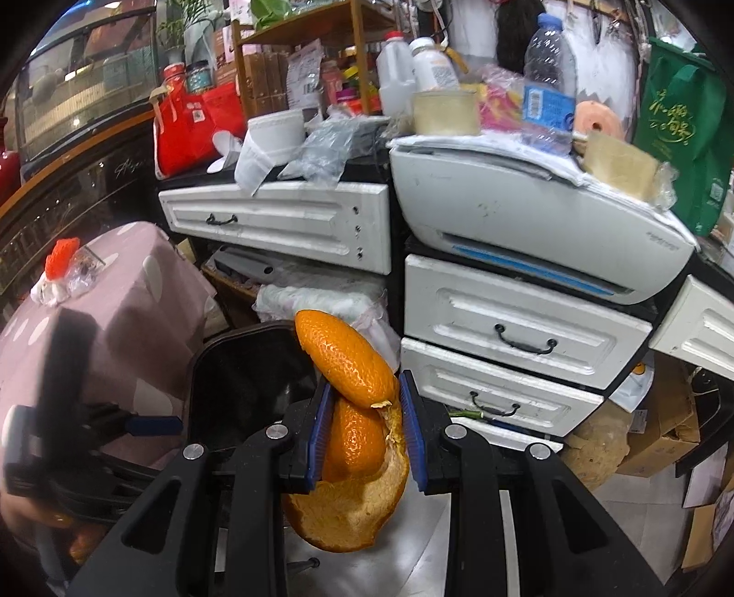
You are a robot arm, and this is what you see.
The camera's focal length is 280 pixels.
Query: Of the orange peel and the surface at (298, 239), which sits deeper in the scene? Tell me briefly.
Result: Probably the surface at (298, 239).
Query: Check: the surface at (308, 169) nearer than 20 centimetres to camera?
Result: No.
Query: Guess how far the surface at (354, 321) is from the lens. Answer in a sentence.
Result: I'd estimate 52.5 centimetres.
